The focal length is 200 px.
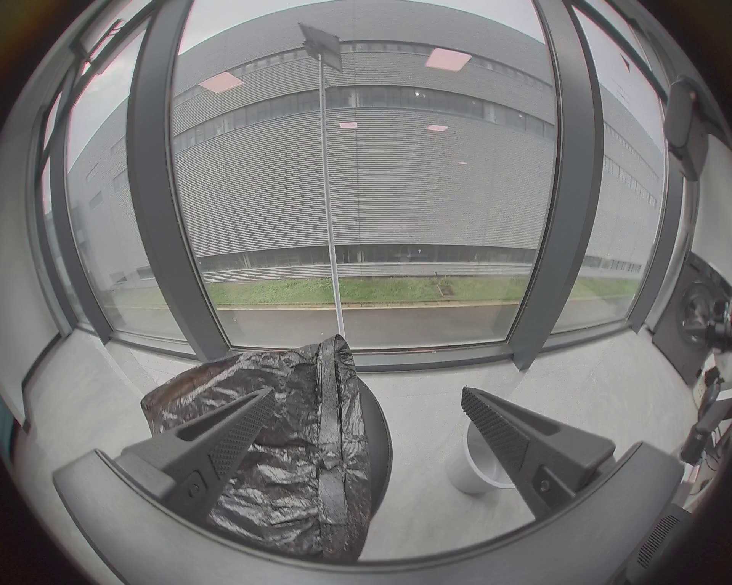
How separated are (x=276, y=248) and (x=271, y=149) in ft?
1.030

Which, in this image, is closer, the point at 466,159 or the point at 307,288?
the point at 466,159

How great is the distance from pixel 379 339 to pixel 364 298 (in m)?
0.218

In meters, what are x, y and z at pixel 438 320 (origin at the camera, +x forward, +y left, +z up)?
(0.813, -0.306, -0.108)

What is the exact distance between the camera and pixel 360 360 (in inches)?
32.21

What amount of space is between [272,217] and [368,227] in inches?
12.10

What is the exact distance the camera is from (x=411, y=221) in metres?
0.599

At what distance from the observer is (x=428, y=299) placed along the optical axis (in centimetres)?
75.7

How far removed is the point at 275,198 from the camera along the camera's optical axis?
53.0 cm

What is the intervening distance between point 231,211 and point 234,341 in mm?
620

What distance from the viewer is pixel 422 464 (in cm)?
48.7

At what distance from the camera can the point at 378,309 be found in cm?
77.0

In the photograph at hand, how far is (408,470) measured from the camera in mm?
475

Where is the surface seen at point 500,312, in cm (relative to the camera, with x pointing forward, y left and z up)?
(80.6, -61.8, -8.2)

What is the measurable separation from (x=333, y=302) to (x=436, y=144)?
25.29 inches

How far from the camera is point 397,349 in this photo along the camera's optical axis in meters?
0.863

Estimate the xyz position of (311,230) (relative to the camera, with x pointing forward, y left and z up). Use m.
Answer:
(0.597, 0.176, 0.205)

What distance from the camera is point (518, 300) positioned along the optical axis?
0.742m

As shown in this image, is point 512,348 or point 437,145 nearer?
point 437,145

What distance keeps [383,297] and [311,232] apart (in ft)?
1.144
